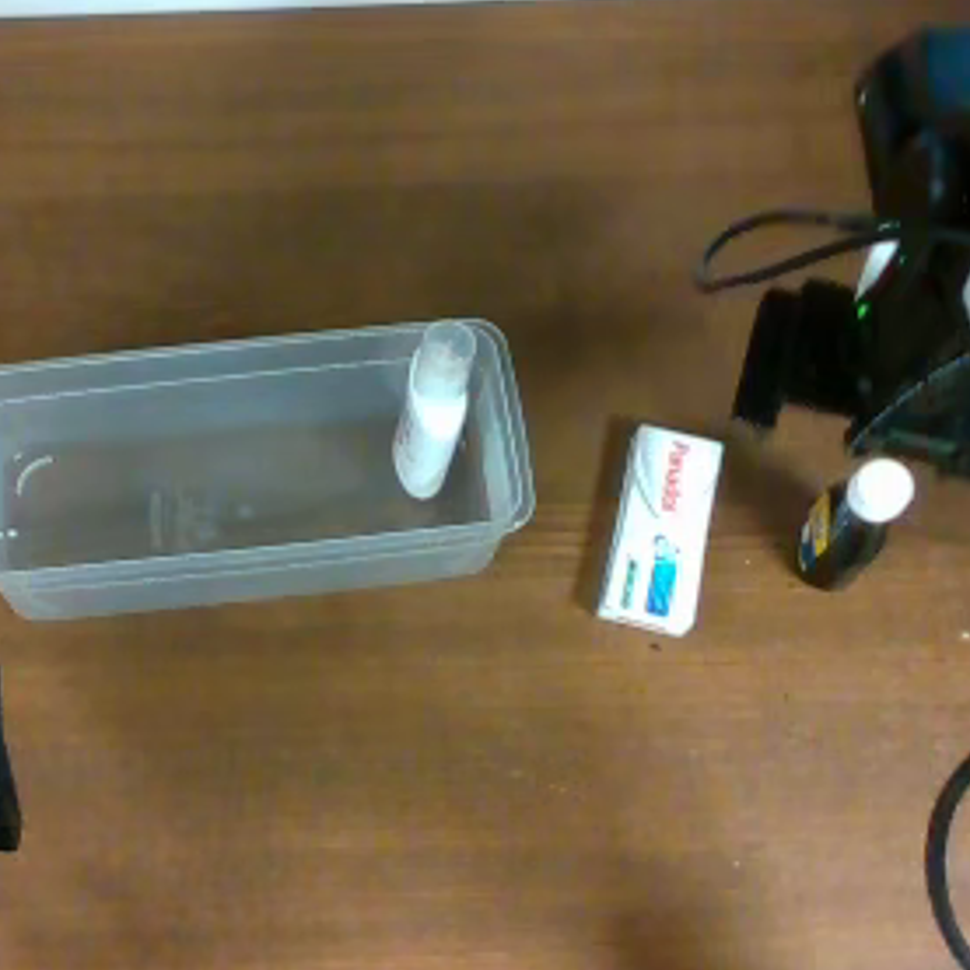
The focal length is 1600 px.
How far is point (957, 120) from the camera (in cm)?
58.5
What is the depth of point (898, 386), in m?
0.703
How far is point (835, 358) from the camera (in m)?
0.740
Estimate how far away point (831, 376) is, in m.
0.737
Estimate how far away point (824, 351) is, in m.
0.742
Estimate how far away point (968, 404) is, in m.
0.729
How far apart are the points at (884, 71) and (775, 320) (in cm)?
13.4
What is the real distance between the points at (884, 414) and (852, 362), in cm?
2.9
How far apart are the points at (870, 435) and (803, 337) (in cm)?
5.5
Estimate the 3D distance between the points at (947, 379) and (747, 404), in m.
0.100
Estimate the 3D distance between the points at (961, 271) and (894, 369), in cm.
11.3
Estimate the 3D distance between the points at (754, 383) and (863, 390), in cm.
5.6
